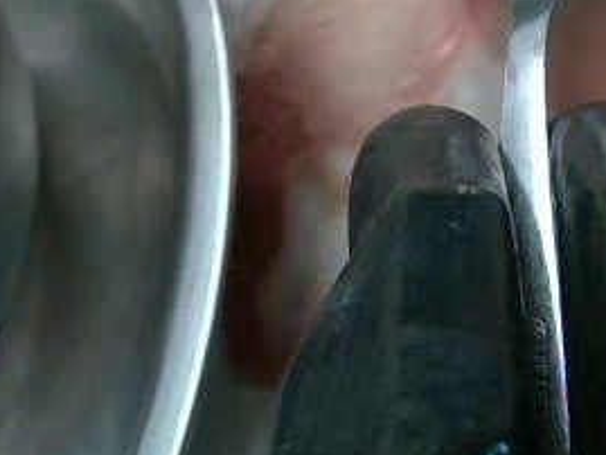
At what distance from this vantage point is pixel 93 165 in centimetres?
14.2

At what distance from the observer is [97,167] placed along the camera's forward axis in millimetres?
141

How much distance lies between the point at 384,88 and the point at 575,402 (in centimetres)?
7.1

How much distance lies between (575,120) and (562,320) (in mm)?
24

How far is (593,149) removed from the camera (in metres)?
0.09

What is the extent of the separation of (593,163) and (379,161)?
0.067ft

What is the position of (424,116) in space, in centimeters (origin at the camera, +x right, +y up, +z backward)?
(1.3, 1.1, -9.3)

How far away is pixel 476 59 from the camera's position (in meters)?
0.13

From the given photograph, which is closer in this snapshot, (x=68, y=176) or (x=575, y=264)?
(x=575, y=264)

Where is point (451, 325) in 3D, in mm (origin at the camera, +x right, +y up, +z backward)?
(10, -7, -63)

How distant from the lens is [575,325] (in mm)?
75

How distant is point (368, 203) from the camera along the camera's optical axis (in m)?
0.08

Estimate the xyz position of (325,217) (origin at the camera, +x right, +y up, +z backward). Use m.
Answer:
(0.004, 0.001, -0.129)

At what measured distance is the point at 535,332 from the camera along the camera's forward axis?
79 millimetres

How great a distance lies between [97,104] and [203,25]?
3.7 centimetres

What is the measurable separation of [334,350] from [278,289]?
0.203 ft

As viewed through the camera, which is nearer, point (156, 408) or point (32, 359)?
point (156, 408)

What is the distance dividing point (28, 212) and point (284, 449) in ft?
0.27

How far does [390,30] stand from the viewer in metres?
0.14

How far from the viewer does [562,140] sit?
0.307 ft
